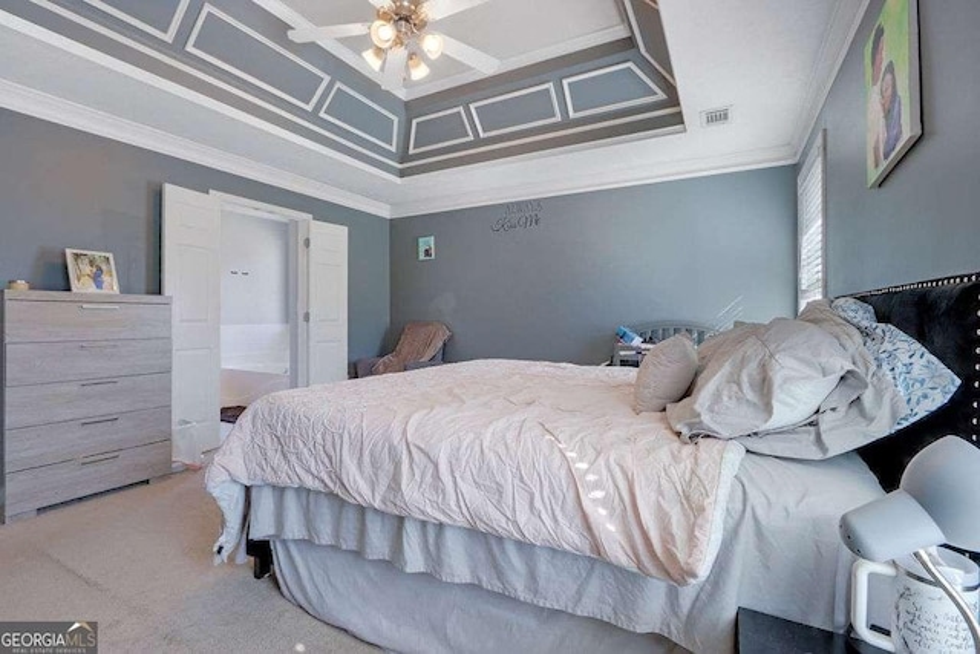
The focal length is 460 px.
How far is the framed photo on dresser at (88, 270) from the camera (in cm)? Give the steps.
Opposite edges: (66, 271), (116, 271)
True size: about 33.1 cm
Apparent size = 116 - 66 = 50 px
Depth = focal length * true size / apparent size = 460 * 33.1 / 50 = 304.5 cm
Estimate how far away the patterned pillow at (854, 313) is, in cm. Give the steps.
Opposite edges: (833, 299), (877, 323)
True size: about 16.1 cm
Apparent size = sqrt((877 - 833)^2 + (323 - 299)^2) = 50 px
Depth = focal length * true size / apparent size = 460 * 16.1 / 50 = 148.1 cm
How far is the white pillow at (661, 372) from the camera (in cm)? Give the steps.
Opposite edges: (684, 333), (644, 412)
True size: about 31.0 cm
Apparent size = sqrt((684 - 644)^2 + (412 - 333)^2) = 89 px
Depth = focal length * true size / apparent size = 460 * 31.0 / 89 = 160.2 cm
